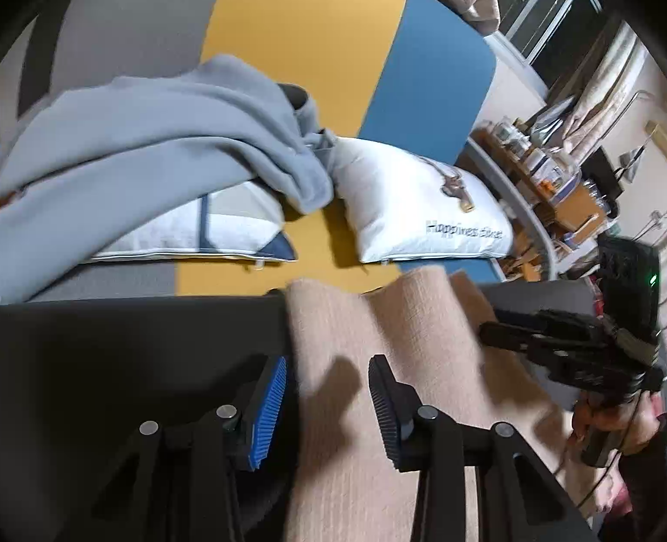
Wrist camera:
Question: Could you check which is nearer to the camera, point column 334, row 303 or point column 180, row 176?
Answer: point column 334, row 303

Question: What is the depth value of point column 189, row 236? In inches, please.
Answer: 11.4 inches

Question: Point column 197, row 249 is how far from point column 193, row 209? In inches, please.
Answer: 2.1 inches

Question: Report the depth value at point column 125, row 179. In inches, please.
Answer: 9.0 inches

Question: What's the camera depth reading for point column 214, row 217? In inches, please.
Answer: 12.3 inches

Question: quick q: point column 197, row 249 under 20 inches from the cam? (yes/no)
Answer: yes

